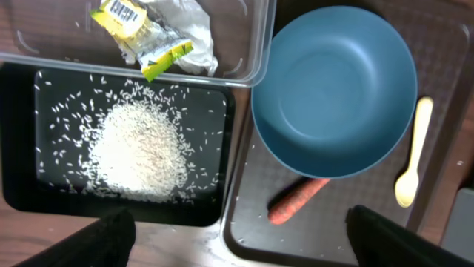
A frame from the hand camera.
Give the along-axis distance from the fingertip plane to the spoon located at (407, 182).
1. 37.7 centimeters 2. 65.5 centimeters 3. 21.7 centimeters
3
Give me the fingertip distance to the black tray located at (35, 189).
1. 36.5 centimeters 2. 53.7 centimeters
1
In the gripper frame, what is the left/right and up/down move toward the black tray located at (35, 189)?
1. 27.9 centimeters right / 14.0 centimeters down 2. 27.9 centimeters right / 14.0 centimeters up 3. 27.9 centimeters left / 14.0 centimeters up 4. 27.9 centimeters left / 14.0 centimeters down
4
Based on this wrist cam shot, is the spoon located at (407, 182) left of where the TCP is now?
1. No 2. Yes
1
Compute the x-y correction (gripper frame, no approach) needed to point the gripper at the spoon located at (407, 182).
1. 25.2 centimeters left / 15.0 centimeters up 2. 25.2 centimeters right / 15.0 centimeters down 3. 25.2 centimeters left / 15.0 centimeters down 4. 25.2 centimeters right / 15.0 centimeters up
2
